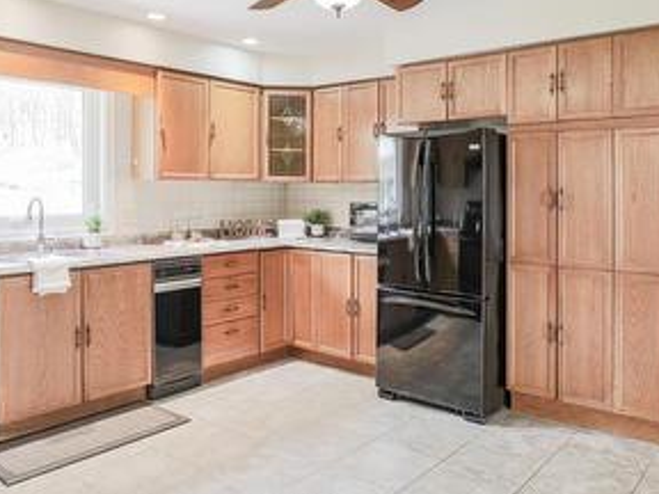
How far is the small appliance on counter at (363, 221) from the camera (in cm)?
495.7
